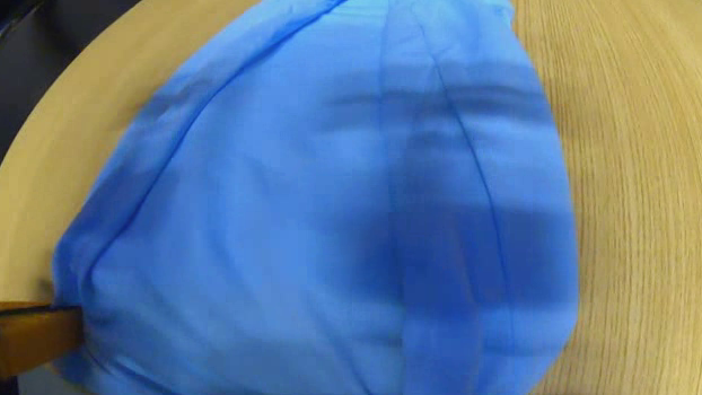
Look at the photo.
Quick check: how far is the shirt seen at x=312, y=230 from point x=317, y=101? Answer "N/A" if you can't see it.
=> 8 centimetres
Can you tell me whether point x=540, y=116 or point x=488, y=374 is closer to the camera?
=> point x=488, y=374
